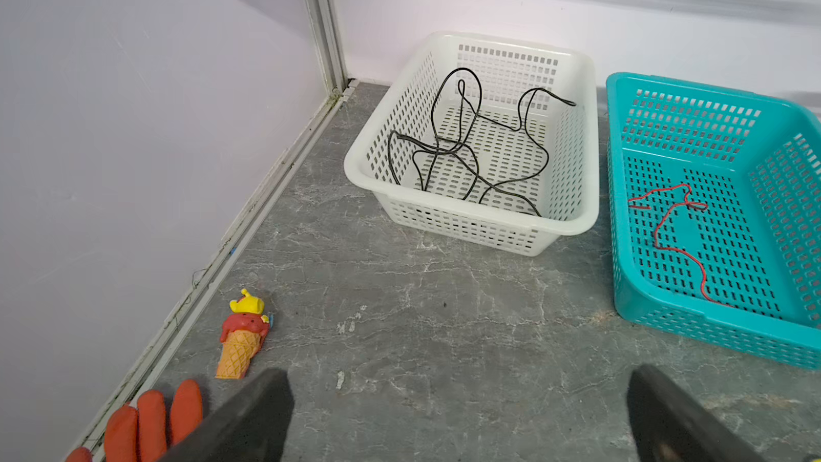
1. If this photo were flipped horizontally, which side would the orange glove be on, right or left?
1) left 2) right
2
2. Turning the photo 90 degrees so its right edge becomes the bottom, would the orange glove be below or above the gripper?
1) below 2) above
2
